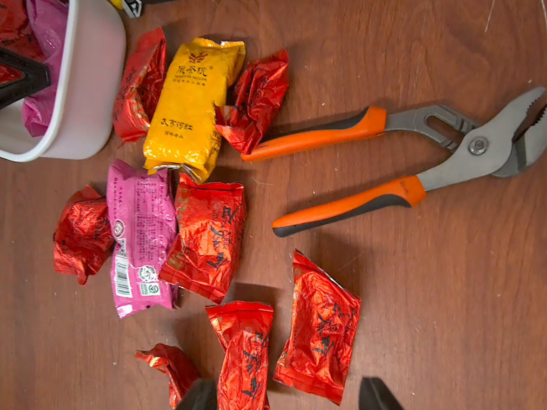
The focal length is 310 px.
Find the true width of the red tea bag at pixel (315,358).
Answer: 46 mm
Find which of the pliers at pixel (498,149) and the red tea bag at pixel (315,358) lies farther from the camera.
Answer: The red tea bag
